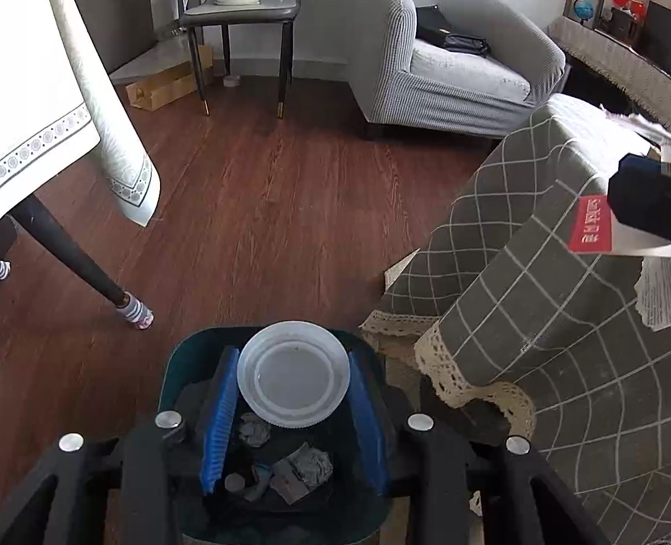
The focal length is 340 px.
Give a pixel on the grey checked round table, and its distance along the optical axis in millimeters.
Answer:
(570, 303), 175 millimeters

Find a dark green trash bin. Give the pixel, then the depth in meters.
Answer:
[185, 374], 0.329 meters

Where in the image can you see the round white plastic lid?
(293, 380)

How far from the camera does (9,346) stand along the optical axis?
49.6 centimetres

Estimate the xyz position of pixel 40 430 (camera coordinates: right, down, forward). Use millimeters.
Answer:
(-566, 320, 418)

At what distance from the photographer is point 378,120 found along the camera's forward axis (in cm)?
99.8

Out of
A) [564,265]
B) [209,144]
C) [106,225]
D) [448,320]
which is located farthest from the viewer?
[209,144]

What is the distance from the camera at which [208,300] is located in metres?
0.667

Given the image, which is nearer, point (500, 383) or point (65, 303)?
point (500, 383)

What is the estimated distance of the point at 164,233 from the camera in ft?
2.506

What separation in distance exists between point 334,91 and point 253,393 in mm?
1539

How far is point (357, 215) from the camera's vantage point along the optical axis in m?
0.879

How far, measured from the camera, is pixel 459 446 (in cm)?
6.8

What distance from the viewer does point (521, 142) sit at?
0.932ft

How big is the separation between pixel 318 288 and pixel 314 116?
2.594 ft

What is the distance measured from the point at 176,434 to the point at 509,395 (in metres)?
0.287

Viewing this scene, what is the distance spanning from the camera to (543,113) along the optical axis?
9.81 inches

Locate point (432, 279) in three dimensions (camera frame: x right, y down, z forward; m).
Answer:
(0.129, 0.009, 0.435)

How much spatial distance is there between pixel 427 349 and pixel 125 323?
1.984 ft

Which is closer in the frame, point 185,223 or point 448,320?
point 448,320
